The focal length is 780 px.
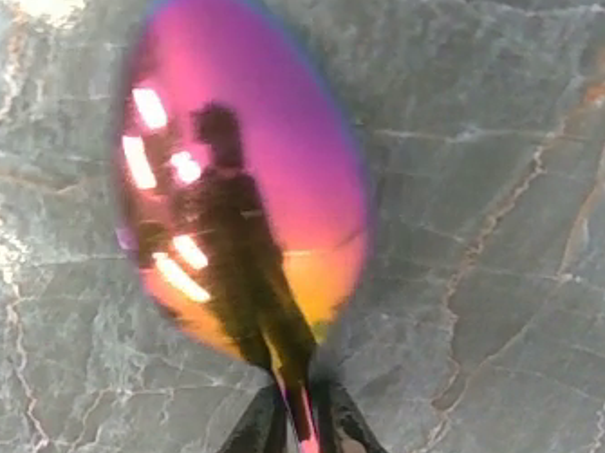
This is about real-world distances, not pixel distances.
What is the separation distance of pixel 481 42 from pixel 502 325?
5.3 cm

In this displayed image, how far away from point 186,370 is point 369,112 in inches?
2.36

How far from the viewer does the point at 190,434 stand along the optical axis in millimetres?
152

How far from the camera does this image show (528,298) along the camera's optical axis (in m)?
0.14

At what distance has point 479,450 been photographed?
0.16m

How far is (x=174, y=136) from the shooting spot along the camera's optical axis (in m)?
0.11

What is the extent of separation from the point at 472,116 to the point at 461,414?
6.5cm

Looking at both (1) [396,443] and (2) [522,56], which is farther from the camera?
(1) [396,443]

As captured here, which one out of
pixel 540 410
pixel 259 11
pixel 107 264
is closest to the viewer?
pixel 259 11

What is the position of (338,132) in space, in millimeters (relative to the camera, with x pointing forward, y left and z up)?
(111, -5, 13)

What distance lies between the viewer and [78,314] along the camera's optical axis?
0.440ft

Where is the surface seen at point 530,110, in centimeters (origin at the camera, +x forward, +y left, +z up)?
(11.4, -3.3, 1.6)

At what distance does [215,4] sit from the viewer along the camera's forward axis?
0.336ft

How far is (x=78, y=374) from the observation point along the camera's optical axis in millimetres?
142

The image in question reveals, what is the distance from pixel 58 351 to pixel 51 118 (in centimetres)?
4.6

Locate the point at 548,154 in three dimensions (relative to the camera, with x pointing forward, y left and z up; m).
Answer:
(0.118, -0.037, 0.011)

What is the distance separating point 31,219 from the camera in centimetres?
12.2

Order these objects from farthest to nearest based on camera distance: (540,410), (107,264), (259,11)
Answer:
(540,410) > (107,264) > (259,11)

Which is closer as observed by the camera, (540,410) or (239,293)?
(239,293)

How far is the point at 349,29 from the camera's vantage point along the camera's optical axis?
0.350 feet

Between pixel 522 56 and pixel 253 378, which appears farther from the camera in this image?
pixel 253 378

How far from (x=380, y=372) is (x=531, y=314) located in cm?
2.9

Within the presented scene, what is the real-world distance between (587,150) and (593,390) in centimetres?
5.5
